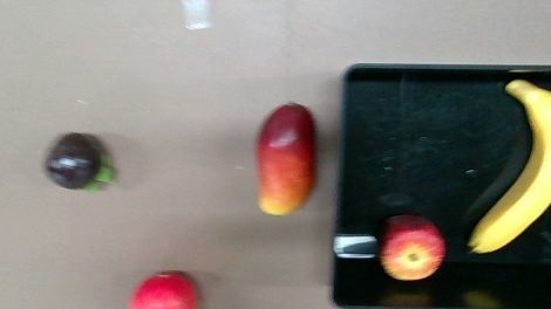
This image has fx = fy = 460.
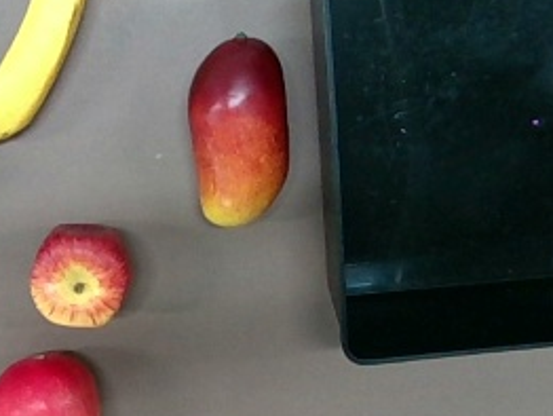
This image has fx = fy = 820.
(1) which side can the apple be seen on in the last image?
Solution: left
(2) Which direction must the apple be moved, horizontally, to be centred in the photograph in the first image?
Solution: left
